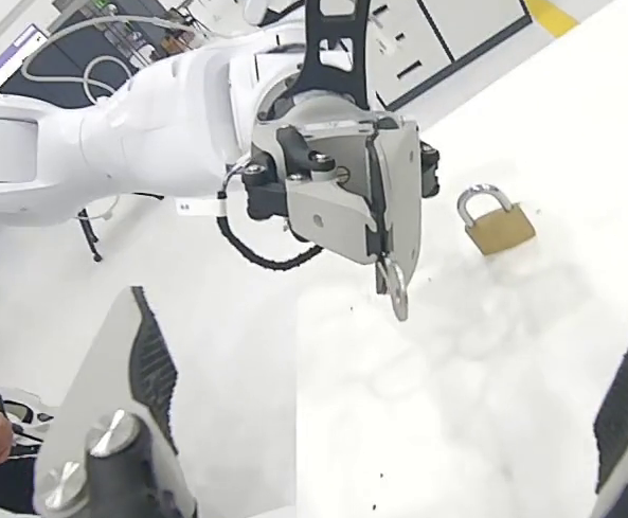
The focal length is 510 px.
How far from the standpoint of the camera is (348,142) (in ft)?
0.742

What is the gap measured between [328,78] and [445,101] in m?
2.165

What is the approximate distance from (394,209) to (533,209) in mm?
236

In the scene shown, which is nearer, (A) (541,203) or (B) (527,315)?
(B) (527,315)

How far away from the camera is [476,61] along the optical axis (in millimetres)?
2331

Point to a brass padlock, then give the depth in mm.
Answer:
(497, 225), 372 mm

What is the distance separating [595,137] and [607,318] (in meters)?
0.177

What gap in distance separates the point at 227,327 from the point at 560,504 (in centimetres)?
216.6

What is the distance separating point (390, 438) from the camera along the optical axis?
0.350m

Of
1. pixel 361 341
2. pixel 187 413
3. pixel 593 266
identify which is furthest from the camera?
pixel 187 413

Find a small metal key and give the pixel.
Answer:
(396,292)

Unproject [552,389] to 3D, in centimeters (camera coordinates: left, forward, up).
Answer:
(-14.5, 28.5, -7.8)

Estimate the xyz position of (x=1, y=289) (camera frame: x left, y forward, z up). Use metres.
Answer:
(3.094, 5.225, -0.302)

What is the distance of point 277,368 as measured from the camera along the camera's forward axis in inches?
76.19

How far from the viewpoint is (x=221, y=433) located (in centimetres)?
191.4

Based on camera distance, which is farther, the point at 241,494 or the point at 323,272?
the point at 241,494

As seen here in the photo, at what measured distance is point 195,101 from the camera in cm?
38.0

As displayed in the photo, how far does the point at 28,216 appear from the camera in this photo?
0.453 metres

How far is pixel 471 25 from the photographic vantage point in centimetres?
227.4
